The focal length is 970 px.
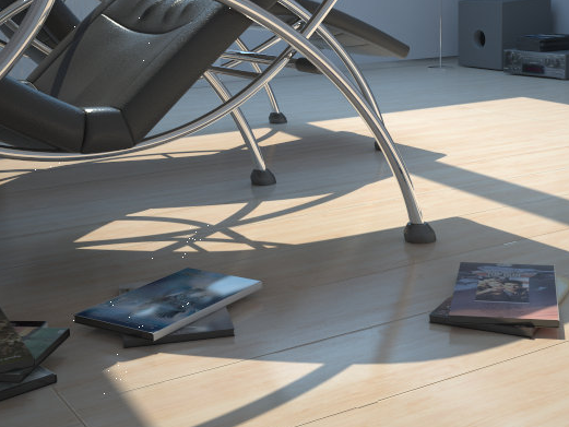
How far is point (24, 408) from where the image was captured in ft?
4.84

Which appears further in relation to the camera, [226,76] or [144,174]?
[226,76]

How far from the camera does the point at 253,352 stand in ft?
5.40

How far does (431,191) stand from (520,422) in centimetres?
141

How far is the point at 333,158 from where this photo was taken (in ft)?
10.6

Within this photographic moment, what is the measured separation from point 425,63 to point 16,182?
12.0 feet

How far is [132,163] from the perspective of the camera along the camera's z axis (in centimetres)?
326

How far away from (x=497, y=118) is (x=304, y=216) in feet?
5.62

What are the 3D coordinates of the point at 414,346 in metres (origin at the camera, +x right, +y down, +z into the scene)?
(0.22, 0.22, 1.64)

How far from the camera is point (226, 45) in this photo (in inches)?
76.5

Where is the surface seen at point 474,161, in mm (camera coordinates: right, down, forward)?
(618, -170, 3115)

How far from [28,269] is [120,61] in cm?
49

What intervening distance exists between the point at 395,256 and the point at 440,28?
154 inches

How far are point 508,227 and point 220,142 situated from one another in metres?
1.51

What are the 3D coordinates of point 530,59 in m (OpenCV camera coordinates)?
(1.37, -0.86, 5.29)

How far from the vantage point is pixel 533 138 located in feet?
11.4

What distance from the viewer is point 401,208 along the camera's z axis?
255 cm

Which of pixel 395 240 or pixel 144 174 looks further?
pixel 144 174

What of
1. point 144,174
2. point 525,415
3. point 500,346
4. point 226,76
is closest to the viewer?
point 525,415

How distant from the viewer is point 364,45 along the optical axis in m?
3.44

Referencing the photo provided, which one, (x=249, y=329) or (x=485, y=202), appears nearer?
(x=249, y=329)

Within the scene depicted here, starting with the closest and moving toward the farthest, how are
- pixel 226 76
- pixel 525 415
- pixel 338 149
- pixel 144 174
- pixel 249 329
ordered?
1. pixel 525 415
2. pixel 249 329
3. pixel 144 174
4. pixel 338 149
5. pixel 226 76

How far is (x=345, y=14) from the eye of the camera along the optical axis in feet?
10.6
